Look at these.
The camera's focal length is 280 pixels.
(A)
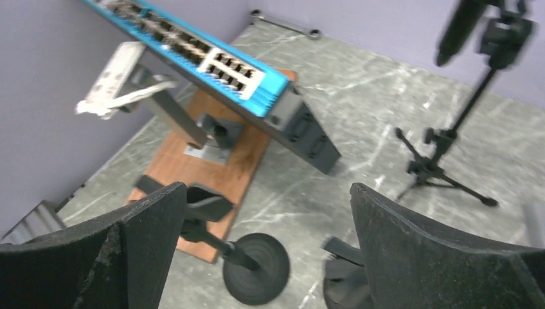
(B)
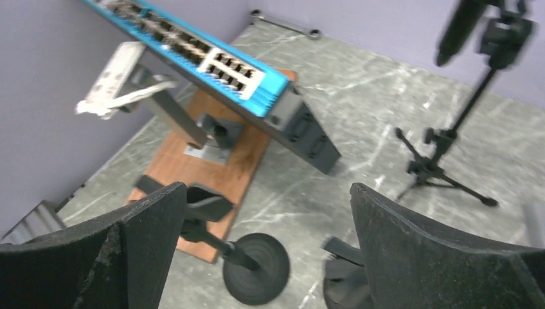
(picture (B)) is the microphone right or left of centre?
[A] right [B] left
[A]
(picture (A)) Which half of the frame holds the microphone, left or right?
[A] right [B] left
[A]
